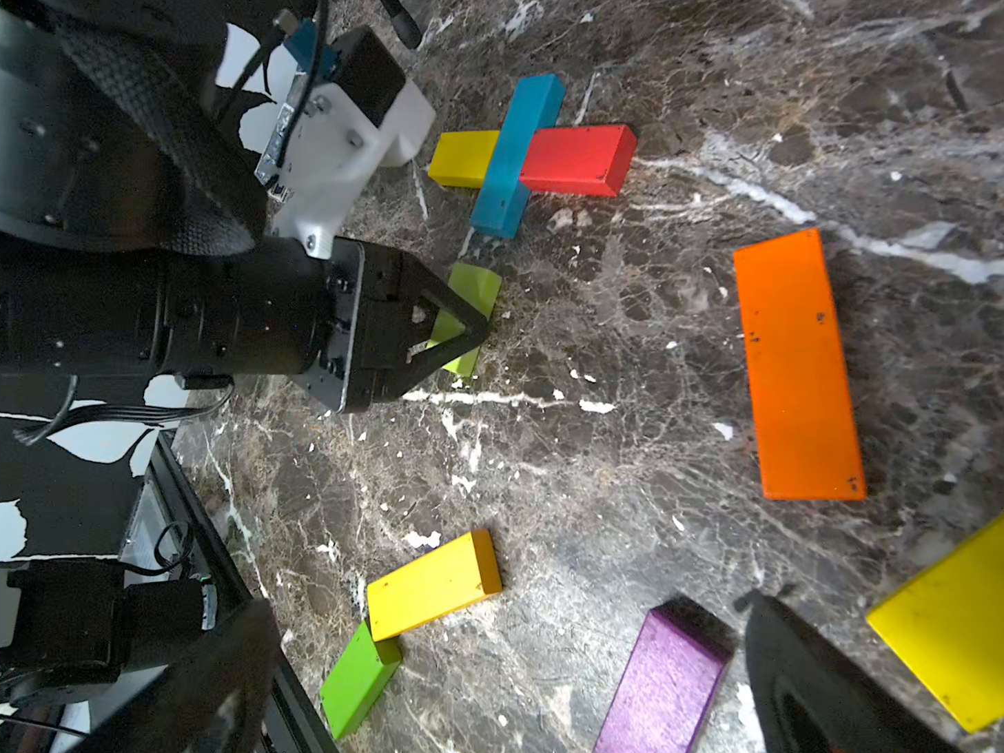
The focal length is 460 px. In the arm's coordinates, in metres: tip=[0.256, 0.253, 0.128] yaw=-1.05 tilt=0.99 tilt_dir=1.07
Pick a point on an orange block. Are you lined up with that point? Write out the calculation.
Orange block: pixel (790, 322)
Going straight down, the gripper lands at: (692, 581)
Gap right in the picture ~ 0.050 m
Gap up in the picture ~ 0.084 m
Picture right, in the arm's axes = (cos(yaw), sin(yaw)) = (cos(-1.05), sin(-1.05)) = (0.498, -0.867)
Picture up, in the arm's axes = (-sin(yaw), cos(yaw)) = (0.867, 0.498)
Move = gap right * picture right + gap up * picture up = 0.050 * (0.498, -0.867) + 0.084 * (0.867, 0.498) = (0.098, -0.002) m
Goal = tip + move = (0.256, 0.253) + (0.098, -0.002) = (0.354, 0.251) m
Distance to move = sqrt(0.098**2 + (-0.002)**2) = 0.098 m
Lined up (within 0.02 m)? 0.098 >= 0.02, so no
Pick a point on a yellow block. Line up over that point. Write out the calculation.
Yellow block: pixel (450, 577)
Going straight down, the gripper lands at: (692, 581)
Gap right in the picture ~ -0.118 m
Gap up in the picture ~ -0.005 m
Picture right, in the arm's axes = (cos(yaw), sin(yaw)) = (cos(-1.05), sin(-1.05)) = (0.498, -0.867)
Picture up, in the arm's axes = (-sin(yaw), cos(yaw)) = (0.867, 0.498)
Move = gap right * picture right + gap up * picture up = -0.118 * (0.498, -0.867) + (-0.005) * (0.867, 0.498) = (-0.063, 0.100) m
Goal = tip + move = (0.256, 0.253) + (-0.063, 0.100) = (0.193, 0.353) m
Distance to move = sqrt((-0.063)**2 + 0.100**2) = 0.118 m
Lined up to begin with (within 0.02 m)? 0.118 >= 0.02, so no
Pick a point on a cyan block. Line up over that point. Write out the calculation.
Cyan block: pixel (537, 98)
Going straight down, the gripper lands at: (692, 581)
Gap right in the picture ~ -0.052 m
Gap up in the picture ~ 0.242 m
Picture right, in the arm's axes = (cos(yaw), sin(yaw)) = (cos(-1.05), sin(-1.05)) = (0.498, -0.867)
Picture up, in the arm's axes = (-sin(yaw), cos(yaw)) = (0.867, 0.498)
Move = gap right * picture right + gap up * picture up = -0.052 * (0.498, -0.867) + 0.242 * (0.867, 0.498) = (0.184, 0.166) m
Goal = tip + move = (0.256, 0.253) + (0.184, 0.166) = (0.440, 0.419) m
Distance to move = sqrt(0.184**2 + 0.166**2) = 0.248 m
Lined up to begin with (within 0.02 m)? 0.248 >= 0.02, so no
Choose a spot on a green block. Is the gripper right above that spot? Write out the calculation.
Green block: pixel (367, 663)
Going straight down, the gripper lands at: (692, 581)
Gap right in the picture ~ -0.184 m
Gap up in the picture ~ -0.051 m
Picture right, in the arm's axes = (cos(yaw), sin(yaw)) = (cos(-1.05), sin(-1.05)) = (0.498, -0.867)
Picture up, in the arm's axes = (-sin(yaw), cos(yaw)) = (0.867, 0.498)
Move = gap right * picture right + gap up * picture up = -0.184 * (0.498, -0.867) + (-0.051) * (0.867, 0.498) = (-0.136, 0.134) m
Goal = tip + move = (0.256, 0.253) + (-0.136, 0.134) = (0.120, 0.387) m
Distance to move = sqrt((-0.136)**2 + 0.134**2) = 0.191 m
Lined up (within 0.02 m)? 0.191 >= 0.02, so no
